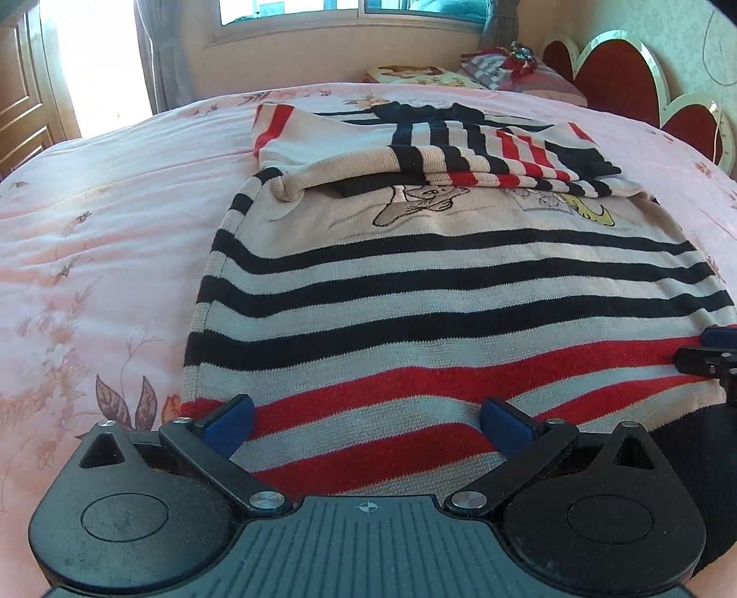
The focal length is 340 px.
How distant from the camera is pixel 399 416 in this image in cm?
13.9

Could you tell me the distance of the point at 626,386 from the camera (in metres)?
0.136

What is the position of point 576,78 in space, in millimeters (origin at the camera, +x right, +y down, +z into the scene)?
(1156, -1344, 1314)

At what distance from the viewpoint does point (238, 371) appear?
0.153 m

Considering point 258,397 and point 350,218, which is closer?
point 258,397

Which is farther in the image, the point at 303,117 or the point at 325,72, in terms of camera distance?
the point at 325,72

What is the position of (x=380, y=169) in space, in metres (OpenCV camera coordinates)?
(0.008, -0.113, 0.245)

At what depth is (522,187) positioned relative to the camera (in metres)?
0.274

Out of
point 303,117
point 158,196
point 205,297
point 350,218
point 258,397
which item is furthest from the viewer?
point 303,117

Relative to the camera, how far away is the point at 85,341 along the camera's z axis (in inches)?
6.44

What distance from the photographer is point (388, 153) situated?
0.778 ft

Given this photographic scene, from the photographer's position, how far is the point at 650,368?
0.496 ft

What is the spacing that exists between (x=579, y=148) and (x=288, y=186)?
354mm

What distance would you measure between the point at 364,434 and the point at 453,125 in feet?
1.094

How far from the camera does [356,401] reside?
145 millimetres

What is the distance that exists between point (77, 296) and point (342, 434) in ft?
0.740

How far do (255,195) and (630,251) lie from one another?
303 millimetres

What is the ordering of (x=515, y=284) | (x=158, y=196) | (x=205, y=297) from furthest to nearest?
(x=158, y=196) → (x=515, y=284) → (x=205, y=297)

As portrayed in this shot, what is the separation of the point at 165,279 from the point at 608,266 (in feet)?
1.035

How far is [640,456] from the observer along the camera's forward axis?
6.8 centimetres

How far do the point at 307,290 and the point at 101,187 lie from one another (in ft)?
1.155

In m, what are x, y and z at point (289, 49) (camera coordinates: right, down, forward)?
(-0.440, -1.481, 1.434)

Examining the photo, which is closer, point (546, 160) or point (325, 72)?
point (546, 160)
